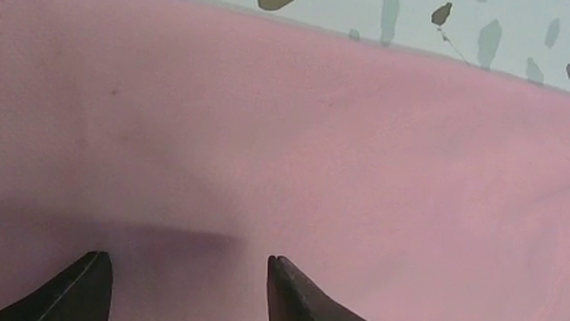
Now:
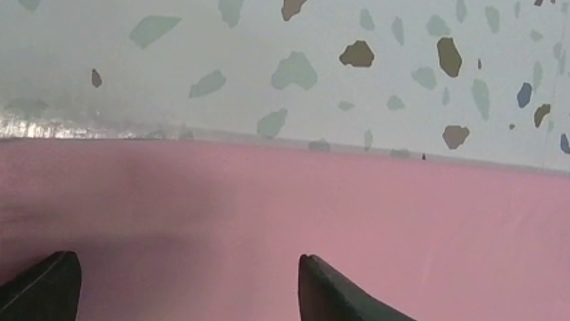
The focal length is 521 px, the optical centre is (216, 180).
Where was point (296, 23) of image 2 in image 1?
out of view
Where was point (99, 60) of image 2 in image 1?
out of view
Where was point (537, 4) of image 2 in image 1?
out of view
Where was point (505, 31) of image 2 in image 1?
out of view
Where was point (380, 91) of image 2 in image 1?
out of view
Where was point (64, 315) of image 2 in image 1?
on the gripper
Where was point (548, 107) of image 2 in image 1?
out of view
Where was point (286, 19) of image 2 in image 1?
out of view
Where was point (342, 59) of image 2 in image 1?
out of view
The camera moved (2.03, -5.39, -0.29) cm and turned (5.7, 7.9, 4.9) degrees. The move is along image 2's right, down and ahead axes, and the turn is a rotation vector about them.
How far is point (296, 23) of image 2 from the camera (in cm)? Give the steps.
Match in image 1: out of view, so can't triangulate
Estimated depth ≈ 19.5 cm
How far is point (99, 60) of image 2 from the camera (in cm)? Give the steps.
Match in image 1: out of view, so can't triangulate
Estimated depth ≈ 15.6 cm
